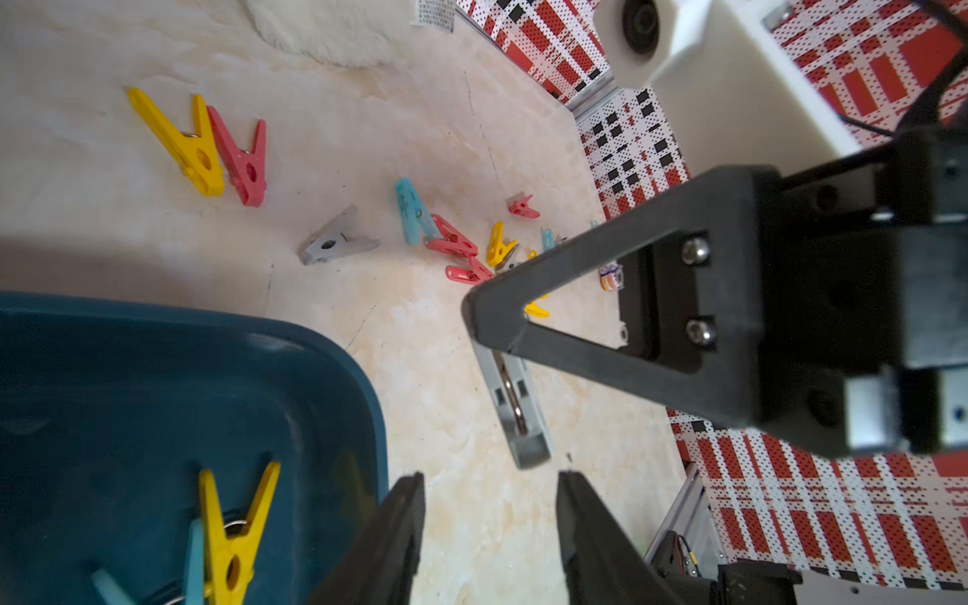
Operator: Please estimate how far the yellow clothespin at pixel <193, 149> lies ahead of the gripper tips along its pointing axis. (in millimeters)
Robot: 130 mm from the fingertips.
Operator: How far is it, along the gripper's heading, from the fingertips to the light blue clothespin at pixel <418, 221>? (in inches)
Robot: I'd say 8.8 in.
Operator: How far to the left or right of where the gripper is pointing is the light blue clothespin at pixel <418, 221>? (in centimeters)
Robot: Probably 6.0 cm to the left.
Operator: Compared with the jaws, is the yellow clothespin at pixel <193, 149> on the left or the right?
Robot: I'd say left.
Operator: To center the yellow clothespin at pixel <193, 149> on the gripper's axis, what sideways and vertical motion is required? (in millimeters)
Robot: Move 156 mm to the left and 73 mm up.
